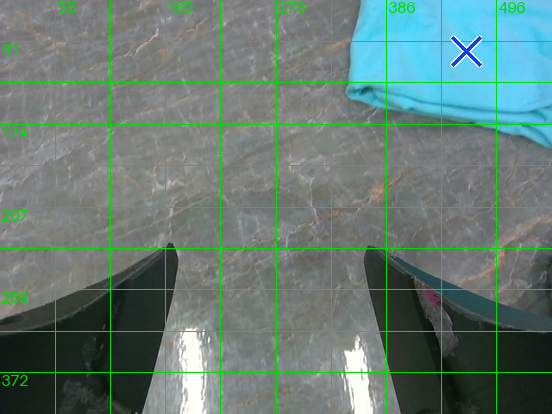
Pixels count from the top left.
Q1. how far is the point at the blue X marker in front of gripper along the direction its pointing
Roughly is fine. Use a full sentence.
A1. The fingertips would come level with the point at the blue X marker after a forward move of 24 centimetres.

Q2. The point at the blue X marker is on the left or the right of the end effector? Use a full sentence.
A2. To bring the tool in line with the point at the blue X marker, nudge it right.

